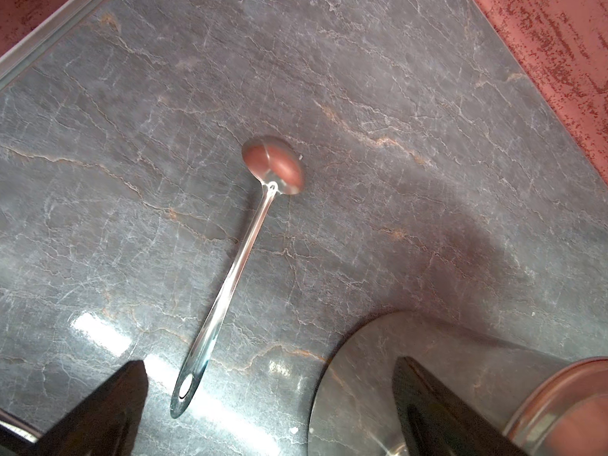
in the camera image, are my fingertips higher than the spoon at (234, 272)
No.

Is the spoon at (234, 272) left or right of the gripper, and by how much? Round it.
Estimate: 0.03 m left.

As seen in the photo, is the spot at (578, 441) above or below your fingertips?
In the photo, the spot at (578, 441) is below the fingertips.

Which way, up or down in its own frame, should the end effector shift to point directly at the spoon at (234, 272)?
Move the gripper down.

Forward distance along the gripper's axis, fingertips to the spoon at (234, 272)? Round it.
Close to 0.14 m.

